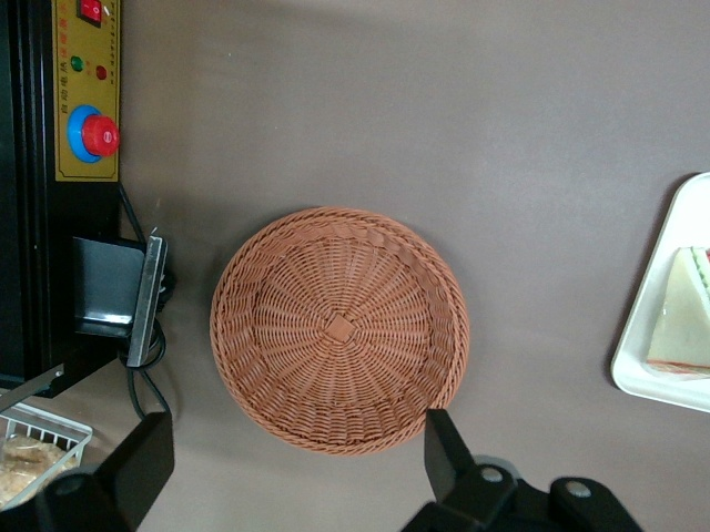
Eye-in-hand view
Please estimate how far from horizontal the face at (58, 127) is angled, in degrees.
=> approximately 87 degrees
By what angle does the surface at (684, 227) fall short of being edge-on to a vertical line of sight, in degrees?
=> approximately 90 degrees
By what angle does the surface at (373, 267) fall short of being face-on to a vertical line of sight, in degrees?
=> approximately 2 degrees
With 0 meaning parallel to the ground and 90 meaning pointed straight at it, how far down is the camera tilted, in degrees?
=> approximately 78 degrees
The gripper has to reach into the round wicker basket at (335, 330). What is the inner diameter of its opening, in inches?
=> approximately 11 in
